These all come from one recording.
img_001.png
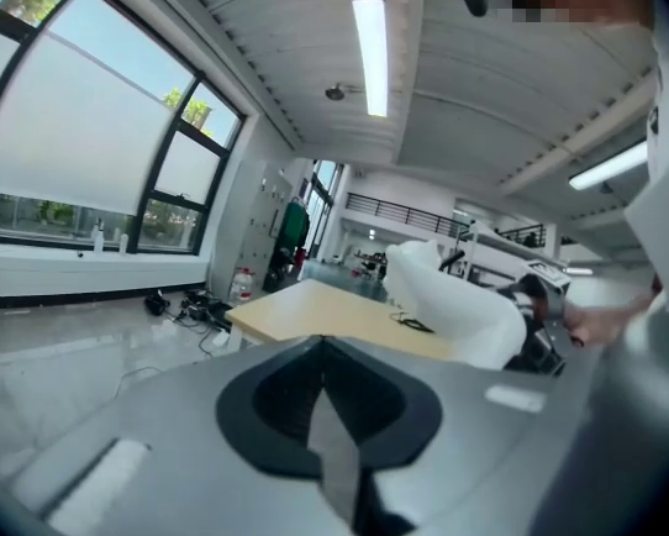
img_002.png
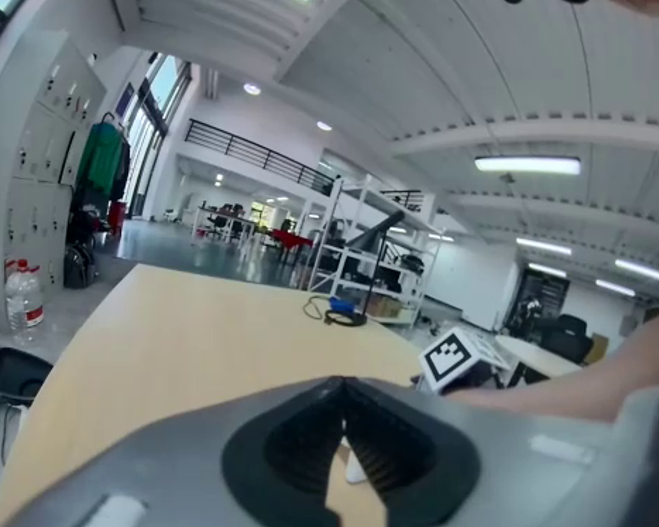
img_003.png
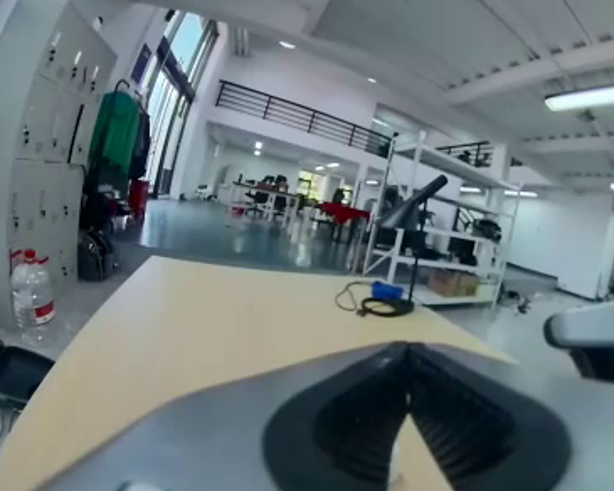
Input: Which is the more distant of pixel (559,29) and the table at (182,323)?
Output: Pixel (559,29)
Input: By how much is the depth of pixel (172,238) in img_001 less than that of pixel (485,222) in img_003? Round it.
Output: 0.9 metres
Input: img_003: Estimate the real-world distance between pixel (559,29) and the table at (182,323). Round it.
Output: 2.7 metres
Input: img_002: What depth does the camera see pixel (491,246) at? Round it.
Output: 4.9 metres
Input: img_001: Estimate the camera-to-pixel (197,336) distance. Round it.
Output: 1.3 metres
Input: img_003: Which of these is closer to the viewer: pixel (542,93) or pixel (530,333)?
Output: Pixel (542,93)
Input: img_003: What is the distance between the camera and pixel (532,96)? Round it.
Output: 1.8 metres
